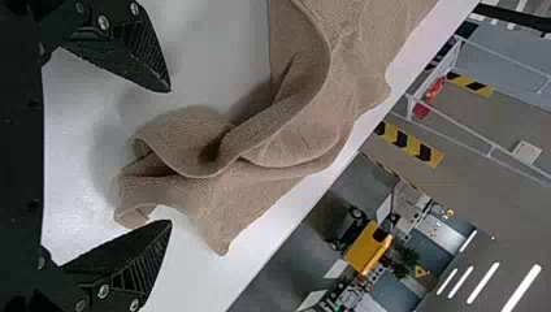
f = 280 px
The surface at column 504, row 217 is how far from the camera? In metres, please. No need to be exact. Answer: About 1.91 metres.
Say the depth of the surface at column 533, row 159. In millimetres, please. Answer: Depth: 1779 millimetres.
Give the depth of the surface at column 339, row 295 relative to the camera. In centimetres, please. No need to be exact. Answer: It's roughly 849 centimetres from the lens.
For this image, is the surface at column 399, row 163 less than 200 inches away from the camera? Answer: Yes
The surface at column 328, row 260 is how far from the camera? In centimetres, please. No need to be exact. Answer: It's 546 centimetres away.
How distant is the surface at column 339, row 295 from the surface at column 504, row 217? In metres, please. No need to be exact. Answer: 7.61 metres
